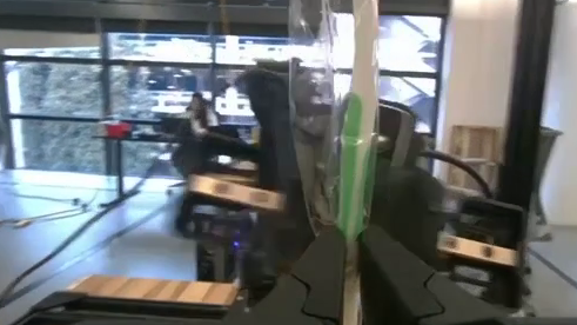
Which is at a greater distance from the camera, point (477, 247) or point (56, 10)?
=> point (56, 10)
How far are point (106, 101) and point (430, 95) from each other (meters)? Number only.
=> 3.62
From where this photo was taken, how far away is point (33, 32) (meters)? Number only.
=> 4.47
